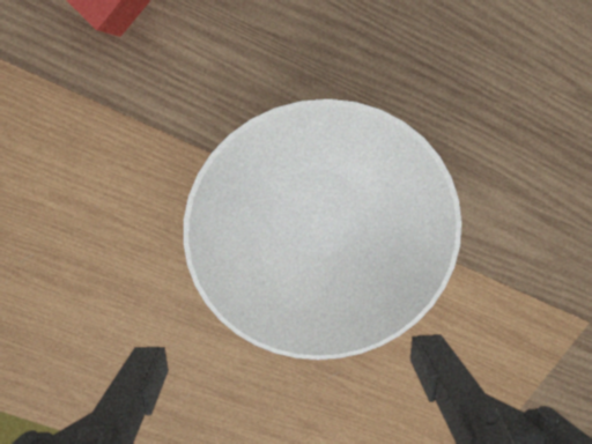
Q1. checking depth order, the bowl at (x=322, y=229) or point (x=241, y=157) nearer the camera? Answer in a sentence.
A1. Point (x=241, y=157) is closer to the camera.

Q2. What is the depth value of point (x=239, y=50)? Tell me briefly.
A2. Roughly 0.273 m.

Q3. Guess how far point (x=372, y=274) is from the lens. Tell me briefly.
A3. Somewhere near 0.304 m.

